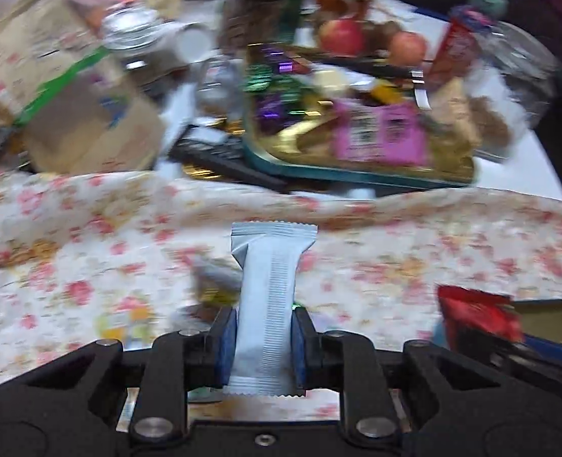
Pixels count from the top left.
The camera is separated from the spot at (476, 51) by 42.8 cm.
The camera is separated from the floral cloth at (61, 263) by 31.4 cm.
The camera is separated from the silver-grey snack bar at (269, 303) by 14.1 cm.
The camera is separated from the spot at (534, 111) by 42.7 cm.
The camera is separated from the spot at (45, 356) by 26.6 cm.
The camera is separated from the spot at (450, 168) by 42.4 cm.
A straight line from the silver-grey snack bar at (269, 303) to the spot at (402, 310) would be 25.0 cm long.
